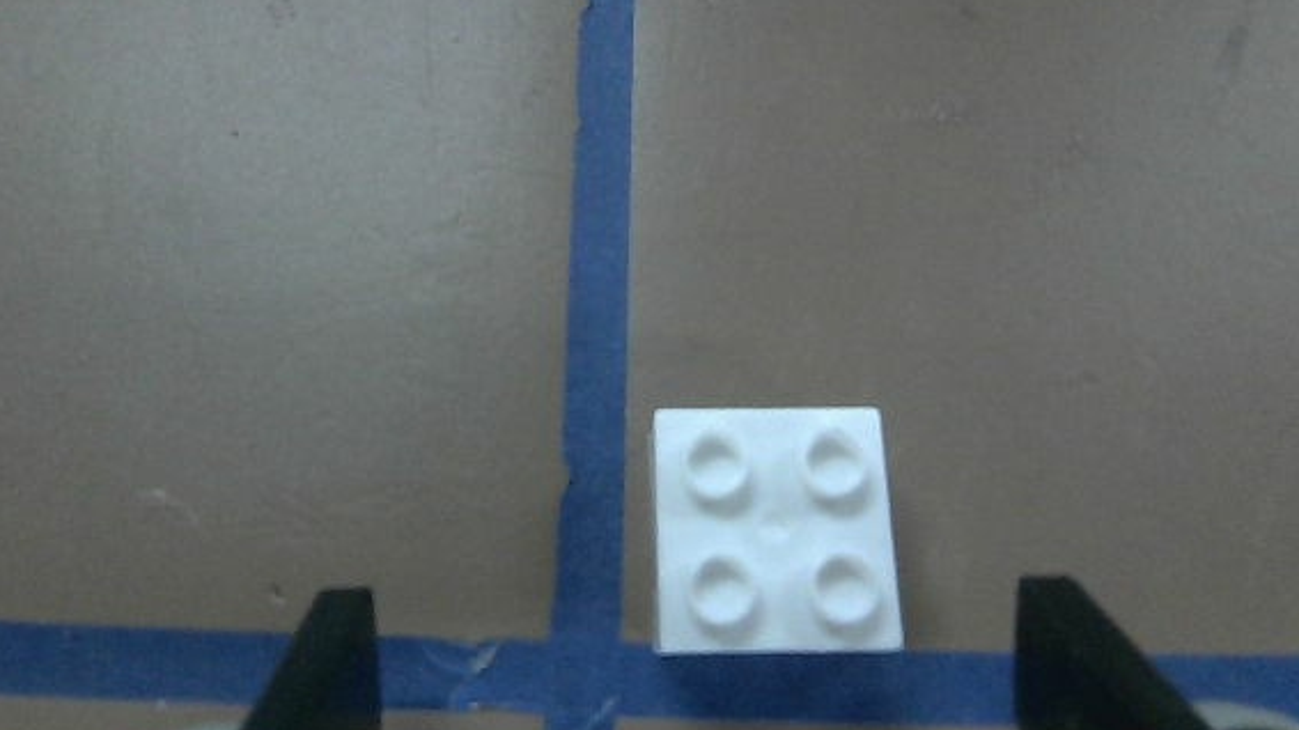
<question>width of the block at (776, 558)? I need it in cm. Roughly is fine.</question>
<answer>3</answer>
